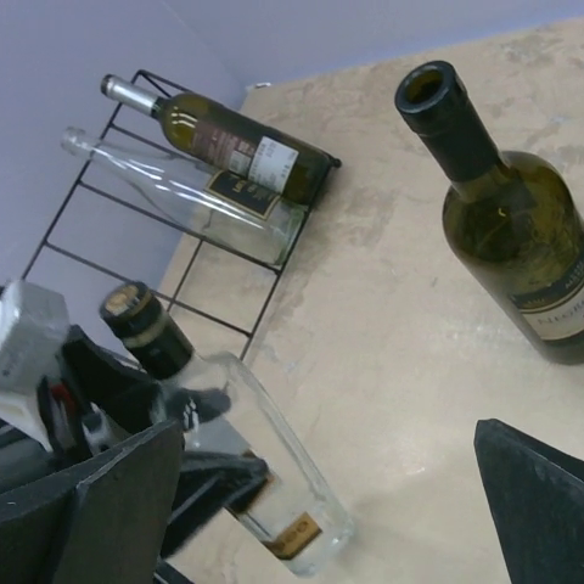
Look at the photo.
Could you work out how far sideways the hand needs to shift to line up with the held bottle at pixel [280, 467]? Measure in millimeters. 33mm to the left
Along the approach axis, how far is the held bottle at pixel [280, 467] ahead of the jaws? Measure in millimeters. Around 99mm
